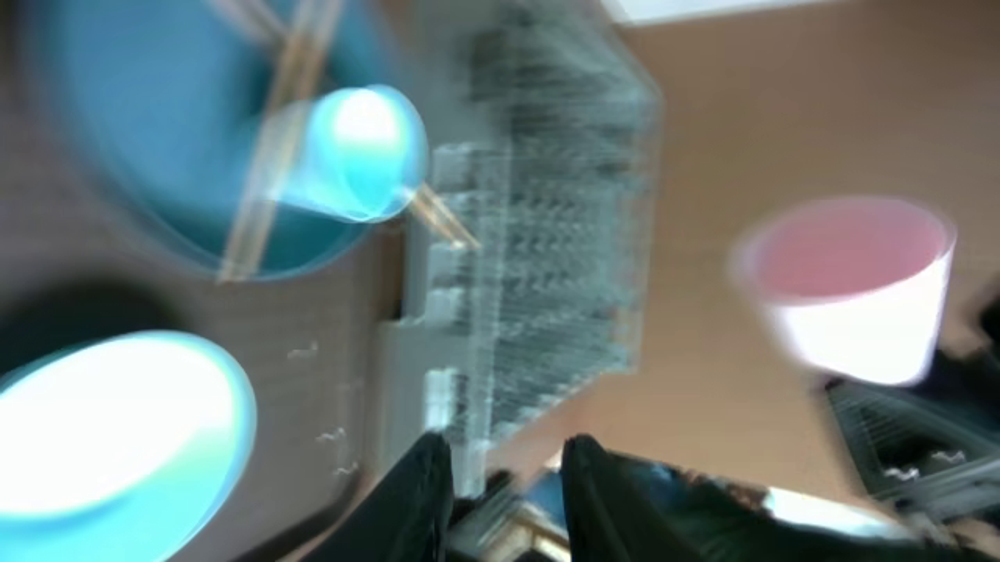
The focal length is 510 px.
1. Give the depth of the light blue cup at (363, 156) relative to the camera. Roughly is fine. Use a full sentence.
The camera sees the light blue cup at (363, 156) at a depth of 12 inches.
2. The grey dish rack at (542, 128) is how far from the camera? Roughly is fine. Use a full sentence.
Along the camera's viewing axis, the grey dish rack at (542, 128) is 26 inches out.
